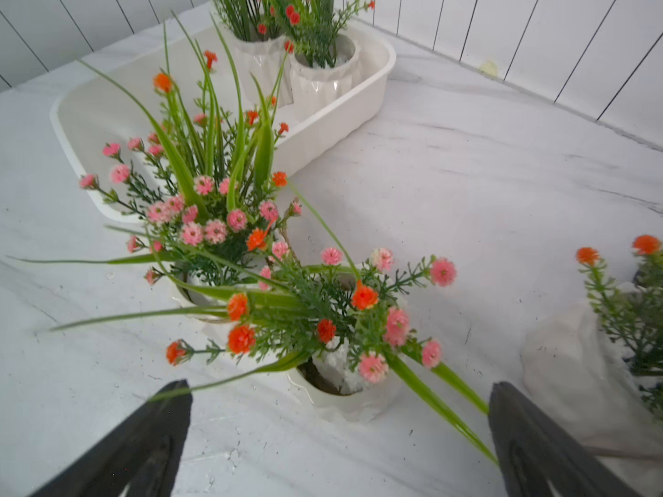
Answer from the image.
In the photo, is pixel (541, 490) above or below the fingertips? Below
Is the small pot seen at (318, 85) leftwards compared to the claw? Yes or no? Yes
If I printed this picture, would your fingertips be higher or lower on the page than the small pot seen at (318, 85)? Lower
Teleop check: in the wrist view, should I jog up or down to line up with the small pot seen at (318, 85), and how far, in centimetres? 6.5cm up
